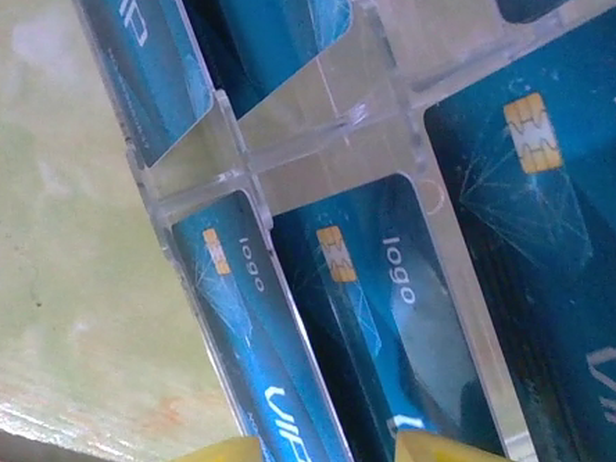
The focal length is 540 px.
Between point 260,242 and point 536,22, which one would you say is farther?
point 260,242

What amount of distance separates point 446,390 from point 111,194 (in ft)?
0.343

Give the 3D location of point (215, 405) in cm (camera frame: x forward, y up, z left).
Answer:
(15.3, -5.0, 2.6)

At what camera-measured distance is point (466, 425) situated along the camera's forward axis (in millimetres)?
89

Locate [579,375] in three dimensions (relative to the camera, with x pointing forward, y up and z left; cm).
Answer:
(8.3, -2.3, -4.3)

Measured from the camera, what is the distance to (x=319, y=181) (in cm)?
9.8

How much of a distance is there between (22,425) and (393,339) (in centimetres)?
11.7

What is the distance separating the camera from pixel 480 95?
0.269 feet

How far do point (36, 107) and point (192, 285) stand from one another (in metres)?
0.064

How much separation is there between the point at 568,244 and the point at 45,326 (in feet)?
0.447

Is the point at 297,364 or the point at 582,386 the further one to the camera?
the point at 297,364

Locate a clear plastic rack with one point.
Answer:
(329, 121)

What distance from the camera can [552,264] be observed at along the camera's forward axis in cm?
8.1

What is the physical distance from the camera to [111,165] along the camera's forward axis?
150 mm

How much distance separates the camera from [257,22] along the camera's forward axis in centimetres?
9.7

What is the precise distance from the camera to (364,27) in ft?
0.257

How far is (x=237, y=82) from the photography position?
0.349ft

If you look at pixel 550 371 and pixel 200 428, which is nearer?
pixel 550 371
